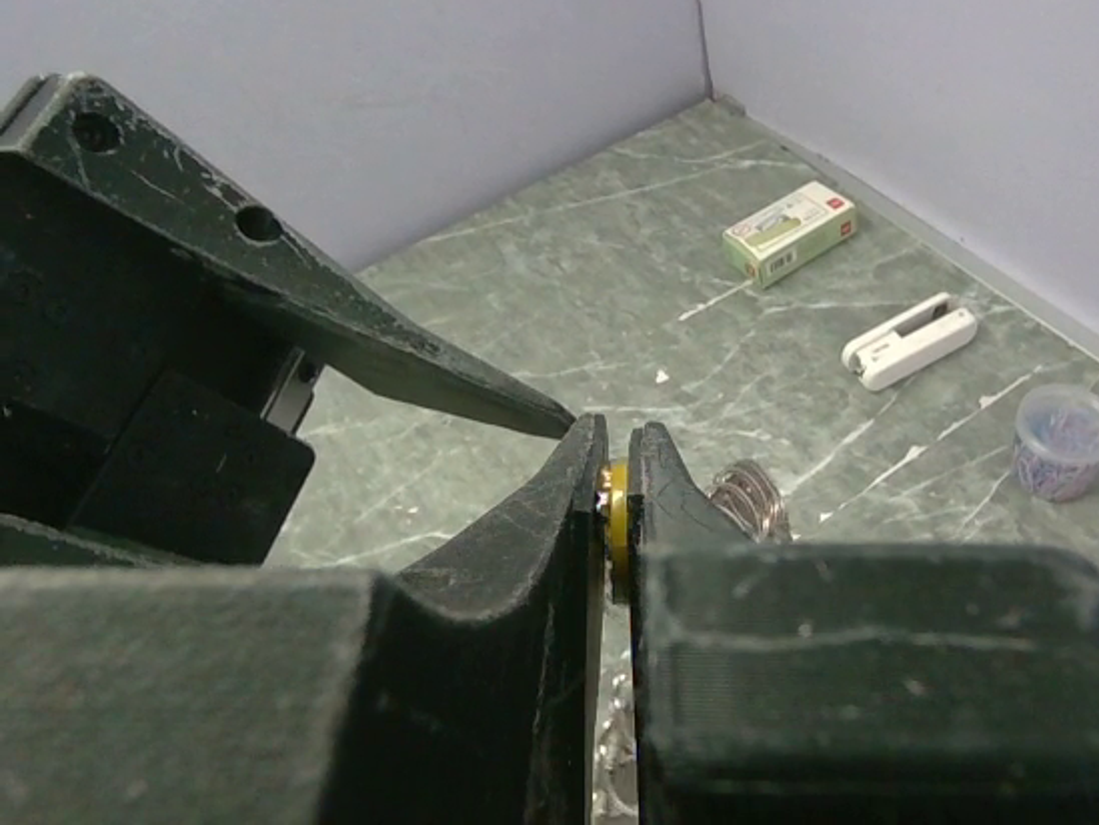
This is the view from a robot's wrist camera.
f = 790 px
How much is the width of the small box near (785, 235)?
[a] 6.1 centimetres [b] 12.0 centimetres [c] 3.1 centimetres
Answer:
a
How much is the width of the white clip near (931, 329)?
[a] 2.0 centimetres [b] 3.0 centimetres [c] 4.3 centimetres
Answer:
c
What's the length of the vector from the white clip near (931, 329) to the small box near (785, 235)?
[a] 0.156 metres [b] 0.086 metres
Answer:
a
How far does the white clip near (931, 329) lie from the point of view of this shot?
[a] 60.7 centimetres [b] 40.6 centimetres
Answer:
a
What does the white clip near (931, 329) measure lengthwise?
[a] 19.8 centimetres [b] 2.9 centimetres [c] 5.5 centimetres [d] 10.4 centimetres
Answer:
d
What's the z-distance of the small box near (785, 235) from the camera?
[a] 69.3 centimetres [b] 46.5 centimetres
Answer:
a
